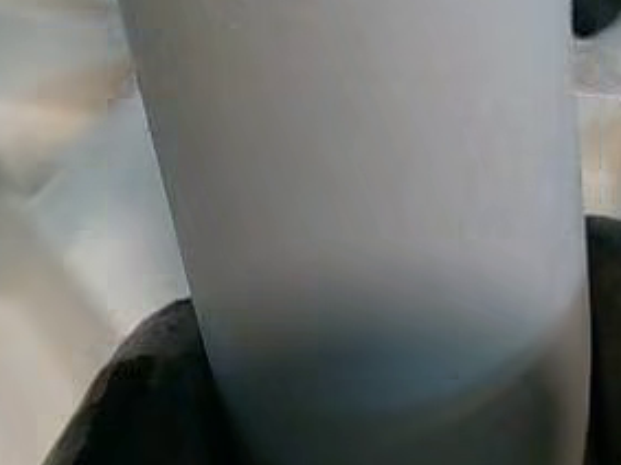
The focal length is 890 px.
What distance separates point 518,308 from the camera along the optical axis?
70 millimetres

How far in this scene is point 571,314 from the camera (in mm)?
74

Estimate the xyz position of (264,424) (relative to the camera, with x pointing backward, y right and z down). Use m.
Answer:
(-0.075, -0.004, 0.016)

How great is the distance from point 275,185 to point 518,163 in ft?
0.06

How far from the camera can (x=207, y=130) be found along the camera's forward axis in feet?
0.22

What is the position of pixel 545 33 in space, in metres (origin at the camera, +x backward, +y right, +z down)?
(-0.067, 0.018, -0.015)

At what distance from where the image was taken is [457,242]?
67mm

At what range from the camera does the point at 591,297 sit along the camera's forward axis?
0.254 feet

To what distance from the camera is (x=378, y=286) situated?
0.220 feet

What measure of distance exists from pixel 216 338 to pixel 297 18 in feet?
0.10

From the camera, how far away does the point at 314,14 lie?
61mm

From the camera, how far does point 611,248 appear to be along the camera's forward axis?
7.8cm

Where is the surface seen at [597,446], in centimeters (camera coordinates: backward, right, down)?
(-7.9, 2.5, 1.9)

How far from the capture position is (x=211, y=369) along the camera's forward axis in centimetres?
7.7

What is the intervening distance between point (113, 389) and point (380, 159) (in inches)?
1.13
